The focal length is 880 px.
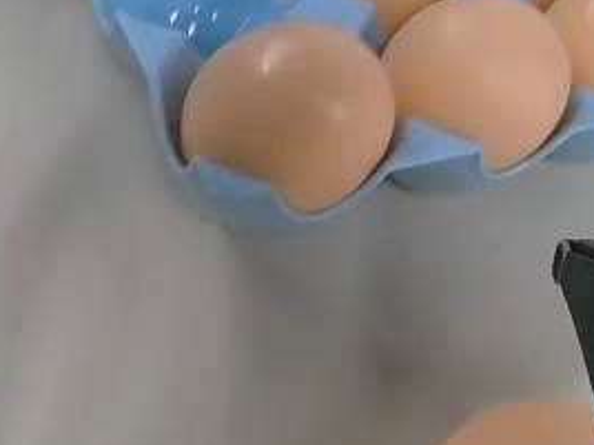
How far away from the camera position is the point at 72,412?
0.156 m

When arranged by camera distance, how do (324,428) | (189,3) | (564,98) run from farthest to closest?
(189,3), (564,98), (324,428)

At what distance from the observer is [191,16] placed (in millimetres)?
228

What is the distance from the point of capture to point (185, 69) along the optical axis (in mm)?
191

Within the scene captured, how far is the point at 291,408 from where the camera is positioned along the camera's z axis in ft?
0.542

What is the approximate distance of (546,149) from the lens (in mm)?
198

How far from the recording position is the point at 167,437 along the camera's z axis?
0.156m

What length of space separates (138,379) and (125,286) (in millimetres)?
24

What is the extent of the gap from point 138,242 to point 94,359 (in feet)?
0.106

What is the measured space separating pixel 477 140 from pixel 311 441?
0.242ft

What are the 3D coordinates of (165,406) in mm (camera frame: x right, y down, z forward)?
(-24, 34, 160)

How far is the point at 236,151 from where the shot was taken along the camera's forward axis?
17.4 centimetres

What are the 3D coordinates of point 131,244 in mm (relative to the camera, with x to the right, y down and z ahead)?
(-36, 5, 188)

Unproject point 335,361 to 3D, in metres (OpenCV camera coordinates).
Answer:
(0.007, 0.028, 0.176)

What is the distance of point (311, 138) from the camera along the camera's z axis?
0.563 ft

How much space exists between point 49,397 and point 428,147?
0.090 meters

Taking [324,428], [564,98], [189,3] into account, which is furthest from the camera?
[189,3]

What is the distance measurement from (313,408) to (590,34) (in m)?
0.112

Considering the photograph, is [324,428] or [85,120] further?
[85,120]

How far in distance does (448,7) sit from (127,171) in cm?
8.2

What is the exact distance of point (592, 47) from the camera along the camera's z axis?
0.210m

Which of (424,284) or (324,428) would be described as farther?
(424,284)
